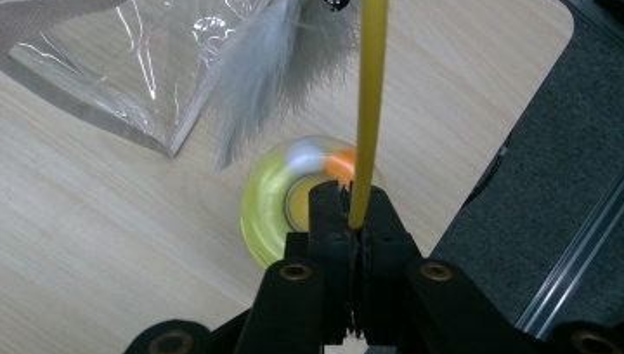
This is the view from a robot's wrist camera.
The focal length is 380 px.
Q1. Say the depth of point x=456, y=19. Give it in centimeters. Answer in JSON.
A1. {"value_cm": 35.8}

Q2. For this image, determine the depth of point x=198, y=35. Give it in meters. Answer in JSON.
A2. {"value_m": 0.332}

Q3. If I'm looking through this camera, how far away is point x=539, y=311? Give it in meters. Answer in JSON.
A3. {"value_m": 1.022}

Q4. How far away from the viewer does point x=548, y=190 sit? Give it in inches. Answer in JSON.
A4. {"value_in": 40.7}

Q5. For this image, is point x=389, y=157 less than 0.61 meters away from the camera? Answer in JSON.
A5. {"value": true}

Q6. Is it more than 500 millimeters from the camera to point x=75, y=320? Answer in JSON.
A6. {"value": false}

